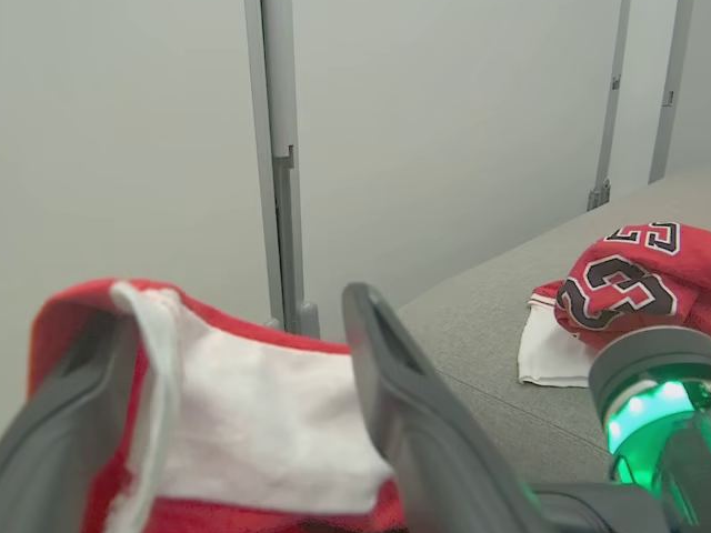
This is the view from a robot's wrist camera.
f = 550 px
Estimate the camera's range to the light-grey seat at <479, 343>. 57.0 cm
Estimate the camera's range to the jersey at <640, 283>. 45.8 cm
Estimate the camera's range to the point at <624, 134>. 157.9 cm
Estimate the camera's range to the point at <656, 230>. 47.6 cm
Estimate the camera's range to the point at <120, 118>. 57.9 cm
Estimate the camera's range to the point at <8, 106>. 48.8 cm
